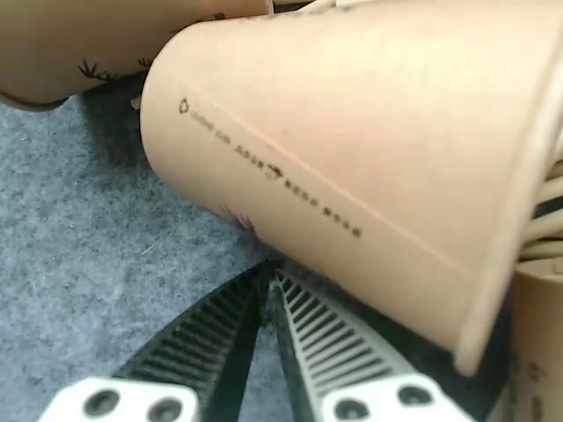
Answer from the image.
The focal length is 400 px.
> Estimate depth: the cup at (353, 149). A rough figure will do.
About 7 centimeters
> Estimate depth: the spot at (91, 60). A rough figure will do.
About 12 centimeters
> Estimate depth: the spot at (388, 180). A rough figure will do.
About 7 centimeters
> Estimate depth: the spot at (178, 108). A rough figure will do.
About 10 centimeters
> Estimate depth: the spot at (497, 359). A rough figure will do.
About 12 centimeters
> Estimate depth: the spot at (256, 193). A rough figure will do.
About 9 centimeters
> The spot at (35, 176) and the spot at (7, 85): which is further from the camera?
The spot at (35, 176)
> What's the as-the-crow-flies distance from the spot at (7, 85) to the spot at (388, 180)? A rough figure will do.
About 12 centimeters
